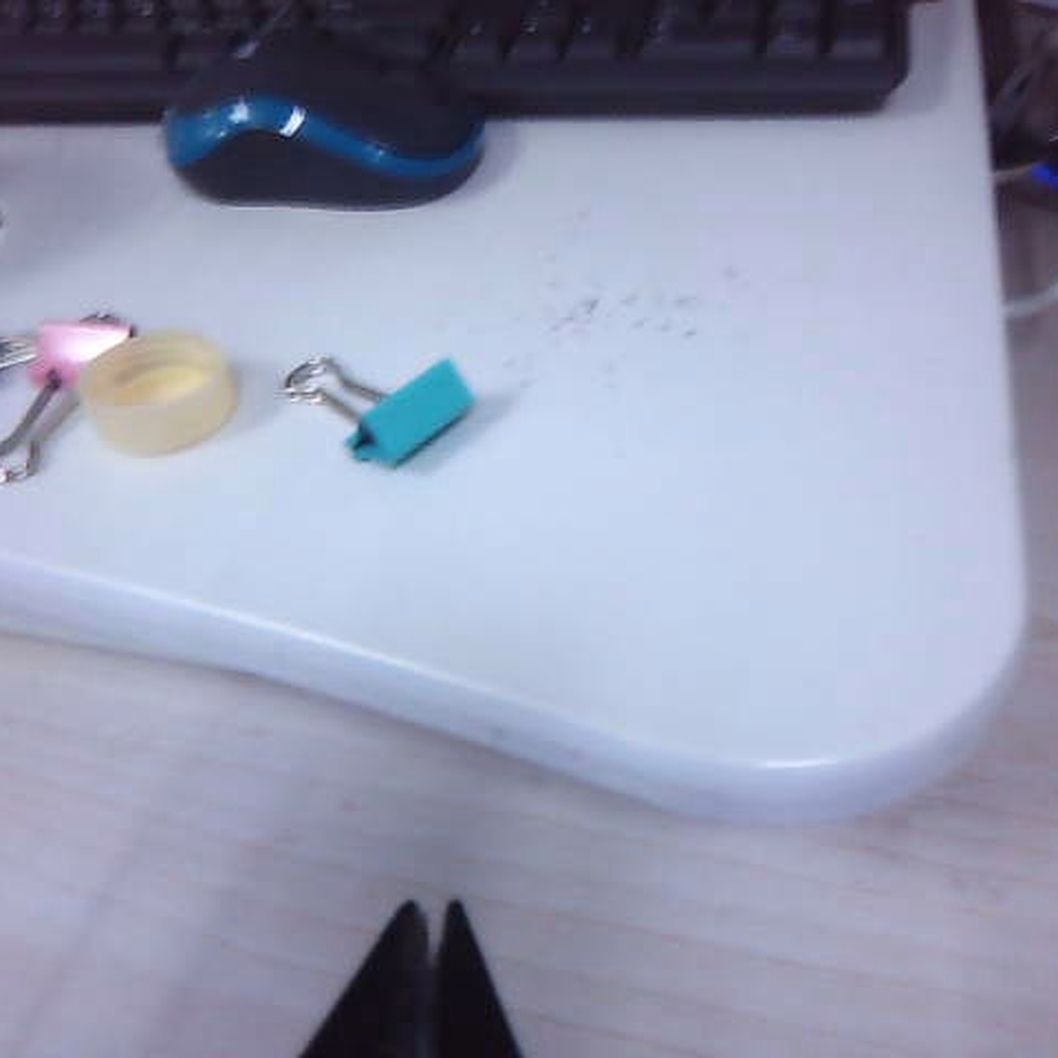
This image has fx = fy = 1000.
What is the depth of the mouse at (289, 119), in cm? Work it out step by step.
Real span ≈ 9.5 cm
Edge pixels: (164, 119), (481, 119)
Apparent span = 481 − 164 = 317 px
Depth = focal length × real span ÷ apparent span = 1000 × 9.5 ÷ 317 = 30.0 cm
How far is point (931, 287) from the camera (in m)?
0.24
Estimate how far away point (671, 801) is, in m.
0.17
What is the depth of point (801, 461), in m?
0.20
